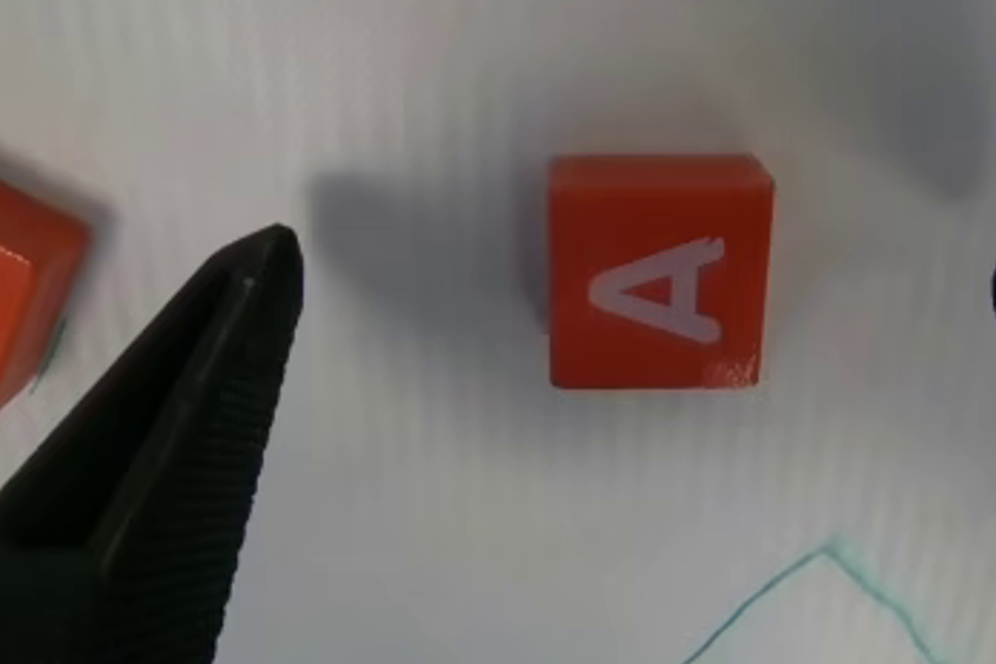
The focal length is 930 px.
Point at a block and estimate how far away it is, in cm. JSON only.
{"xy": [656, 276], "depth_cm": 12.1}
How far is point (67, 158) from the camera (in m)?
0.131
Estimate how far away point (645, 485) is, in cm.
15.3
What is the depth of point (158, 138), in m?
0.130
